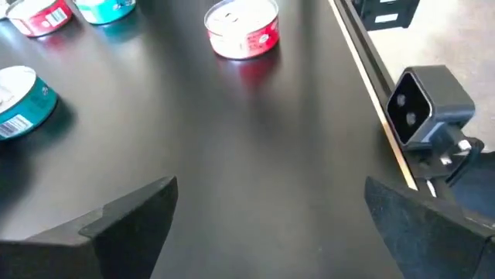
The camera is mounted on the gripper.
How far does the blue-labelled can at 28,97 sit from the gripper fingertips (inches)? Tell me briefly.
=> 11.6 inches, roughly.
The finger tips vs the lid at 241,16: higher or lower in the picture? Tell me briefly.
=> The finger tips are lower in the picture.
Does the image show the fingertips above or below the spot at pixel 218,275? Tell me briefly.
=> In the image, the fingertips are above the spot at pixel 218,275.
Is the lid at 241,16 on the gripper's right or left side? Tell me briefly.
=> Left for the lid at 241,16.
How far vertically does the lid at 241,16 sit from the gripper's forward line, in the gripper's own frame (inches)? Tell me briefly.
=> Just 3.7 inches up.
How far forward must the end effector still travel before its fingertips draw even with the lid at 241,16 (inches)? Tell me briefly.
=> 9.0 inches or so.
